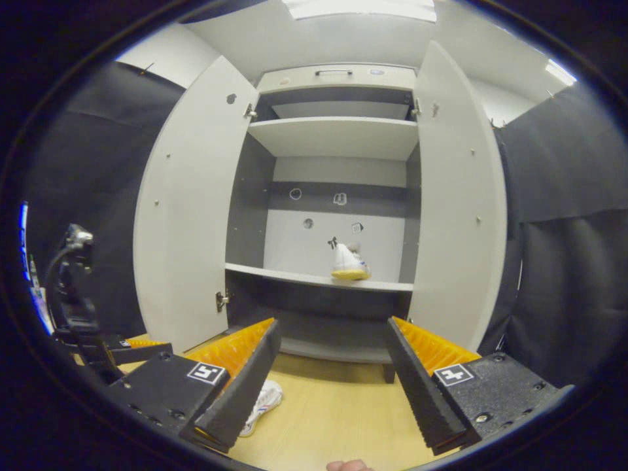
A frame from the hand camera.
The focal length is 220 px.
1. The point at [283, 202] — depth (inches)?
The point at [283, 202] sits about 29.7 inches away.
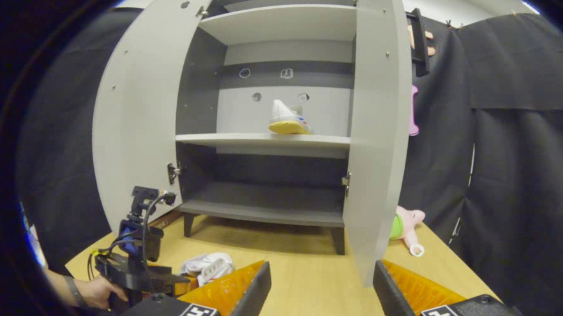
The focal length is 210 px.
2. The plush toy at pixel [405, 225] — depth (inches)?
The plush toy at pixel [405, 225] sits about 19.2 inches away.
